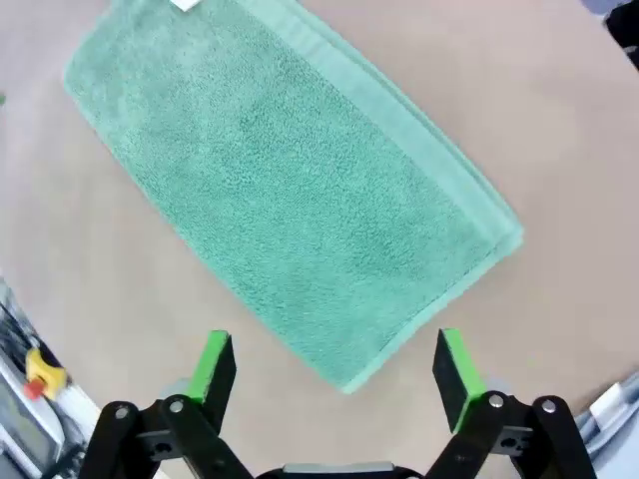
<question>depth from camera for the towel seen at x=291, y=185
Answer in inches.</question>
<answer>9.1 in</answer>
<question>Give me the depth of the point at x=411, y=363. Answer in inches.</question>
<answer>9.5 in</answer>
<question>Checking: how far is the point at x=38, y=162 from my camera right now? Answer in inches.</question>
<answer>11.1 in</answer>
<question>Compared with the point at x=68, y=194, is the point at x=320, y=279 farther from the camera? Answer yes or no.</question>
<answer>No</answer>
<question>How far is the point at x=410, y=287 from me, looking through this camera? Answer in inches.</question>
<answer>9.0 in</answer>
